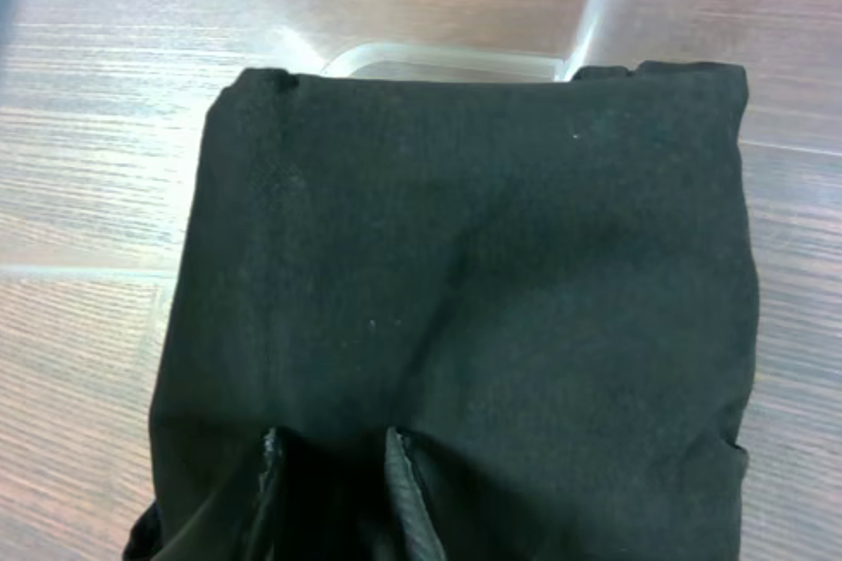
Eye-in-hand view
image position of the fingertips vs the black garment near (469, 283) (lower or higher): lower
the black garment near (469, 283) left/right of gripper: right
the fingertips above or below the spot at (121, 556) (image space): above
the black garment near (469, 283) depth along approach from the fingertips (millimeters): 27
